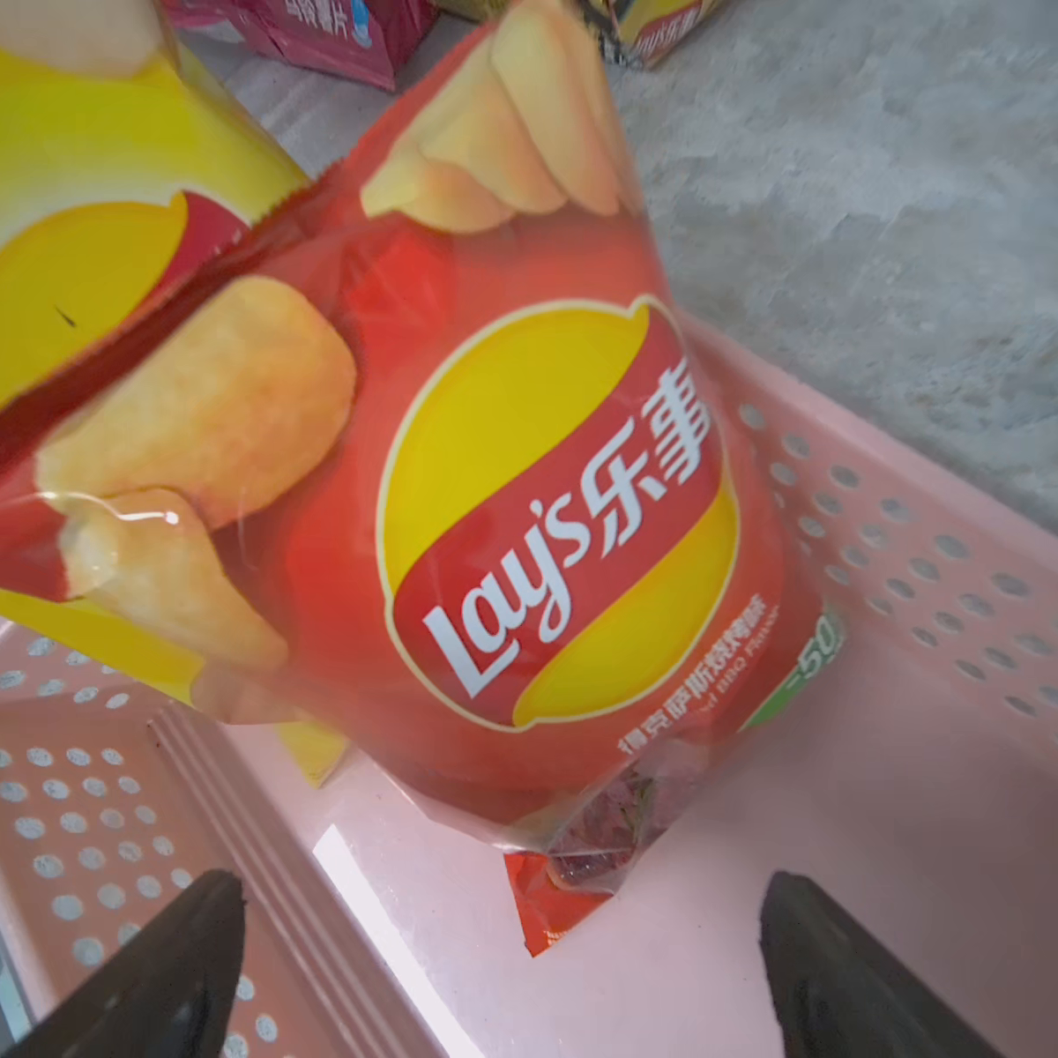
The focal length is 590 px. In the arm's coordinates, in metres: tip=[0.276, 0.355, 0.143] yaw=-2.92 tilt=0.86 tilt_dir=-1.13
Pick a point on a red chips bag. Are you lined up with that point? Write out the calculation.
Red chips bag: pixel (505, 503)
Spot straight below the gripper: (571, 858)
Gap right in the picture ≈ 0.001 m
Gap up in the picture ≈ 0.060 m
Picture right, in the arm's axes = (cos(yaw), sin(yaw)) = (cos(-2.92), sin(-2.92)) = (-0.976, -0.220)
Picture up, in the arm's axes = (-sin(yaw), cos(yaw)) = (0.220, -0.976)
Move = gap right · picture right + gap up · picture up = 0.001 · (-0.976, -0.220) + 0.060 · (0.220, -0.976) = (0.012, -0.059) m
Target = tip + move = (0.276, 0.355) + (0.012, -0.059) = (0.288, 0.296) m
Distance to move = √(0.012² + (-0.059)²) = 0.060 m
Lined up (within 0.02 m)? 0.060 ≥ 0.02, so no
